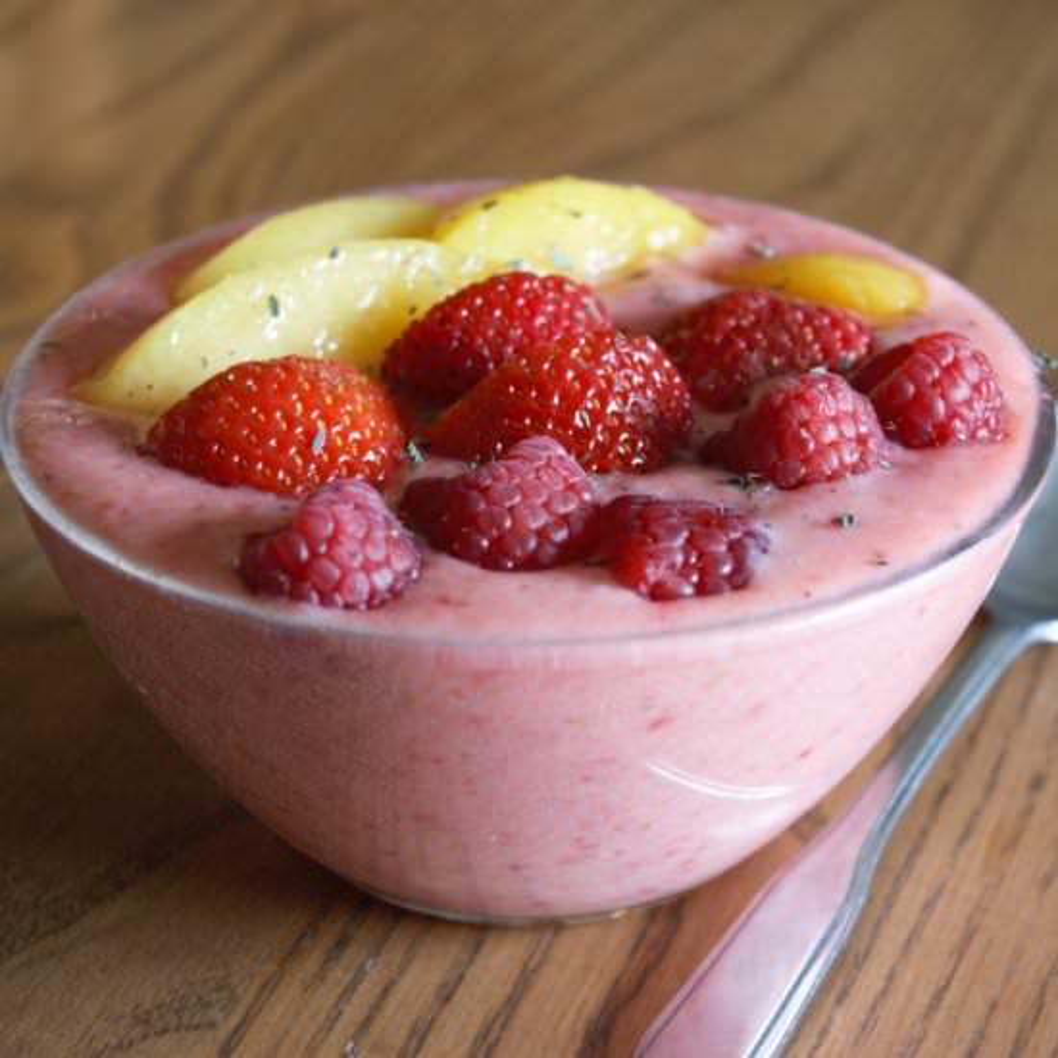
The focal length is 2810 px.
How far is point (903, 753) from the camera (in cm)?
35.5
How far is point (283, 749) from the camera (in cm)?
30.7
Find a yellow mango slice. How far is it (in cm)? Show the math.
Location: (283, 320)
Endpoints: (75, 389), (468, 262)
Size in pixels = √((468 - 75)² + (389 - 262)²) = 413 px
Actual size ≈ 5.0 cm
Depth = focal length × actual size / size in pixels = 2810 × 5.0 / 413 = 34.0 cm
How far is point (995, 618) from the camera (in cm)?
38.4
